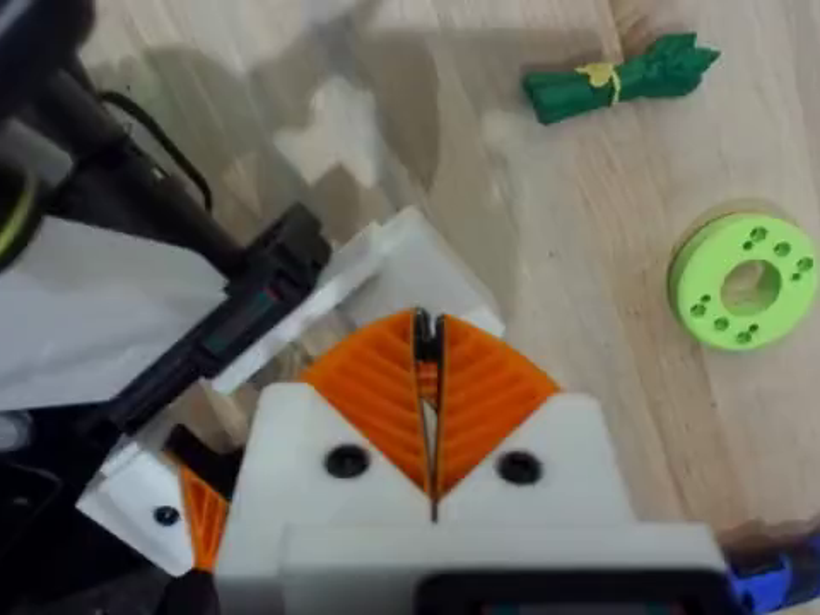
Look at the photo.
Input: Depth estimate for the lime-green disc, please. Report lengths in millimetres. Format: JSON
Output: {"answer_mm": 400}
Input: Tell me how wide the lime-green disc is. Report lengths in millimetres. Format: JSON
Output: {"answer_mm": 90}
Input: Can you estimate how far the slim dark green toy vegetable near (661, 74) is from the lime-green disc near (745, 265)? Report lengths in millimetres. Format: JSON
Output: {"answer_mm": 141}
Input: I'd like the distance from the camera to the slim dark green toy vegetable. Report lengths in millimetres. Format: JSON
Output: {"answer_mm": 339}
